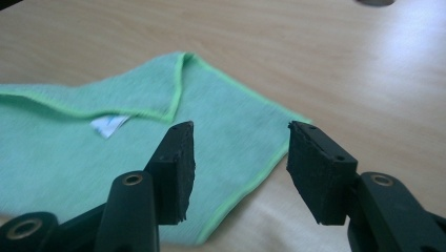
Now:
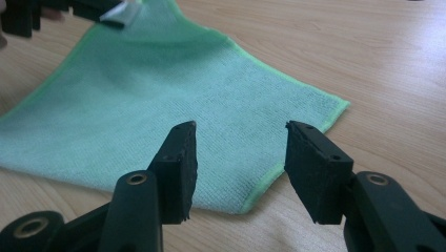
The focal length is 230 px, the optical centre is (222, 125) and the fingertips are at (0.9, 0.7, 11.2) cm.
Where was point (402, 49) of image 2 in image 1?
[360, 60]
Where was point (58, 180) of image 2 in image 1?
[2, 216]
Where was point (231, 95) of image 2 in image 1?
[194, 112]
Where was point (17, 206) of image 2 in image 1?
out of view
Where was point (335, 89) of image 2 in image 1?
[295, 105]
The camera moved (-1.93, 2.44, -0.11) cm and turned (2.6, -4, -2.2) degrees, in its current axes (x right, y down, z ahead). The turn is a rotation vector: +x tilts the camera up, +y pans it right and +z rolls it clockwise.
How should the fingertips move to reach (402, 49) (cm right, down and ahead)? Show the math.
Same point in image 1: (360, 60)
Lens distortion: small
Corrected for the turn = (360, 60) rotated by (-2.6, 4, 2.2) degrees = (383, 74)
Disparity in y = 74 - 49 = 25 px
Pixels from centre = 74 - 125 = -51 px
Depth = (focal length · move down - pixels from centre · move ahead) / disparity = (230 · 2.44 - (-51) · (-0.11)) / 25 = (561.2 - 5.61) / 25 = 555.59 / 25 = 22.2 cm
Right of the camera ≈ 17.6 cm
Down from the camera ≈ -7.4 cm
Offset = (right, down, depth) - fingertips = (17.6, -7.4, 22.2) - (0.9, 0.7, 11.2) = (16.7, -8.1, 11.0) cm
Is that point where the fingertips would close? no
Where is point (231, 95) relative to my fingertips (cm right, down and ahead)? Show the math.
Same point in image 1: (194, 112)
Lens distortion: small
Corrected for the turn = (194, 112) rotated by (-2.6, 4, 2.2) degrees = (211, 122)
Disparity in y = 122 - 95 = 27 px
Pixels from centre = 122 - 125 = -3 px
Depth = (focal length · move down - pixels from centre · move ahead) / disparity = (230 · 2.44 - (-3) · (-0.11)) / 27 = (561.2 - 0.33) / 27 = 560.87 / 27 = 20.8 cm
Right of the camera = (x - centre x) · depth / focal length = (231 - 222) · 20.8 / 230 = 0.8 cm
Down from the camera = (y - centre y) · depth / focal length = (95 - 125) · 20.8 / 230 = -2.7 cm
Offset = (right, down, depth) - fingertips = (0.8, -2.7, 20.8) - (0.9, 0.7, 11.2) = (-0.1, -3.4, 9.6) cm
Is that point where the fingertips would close? no
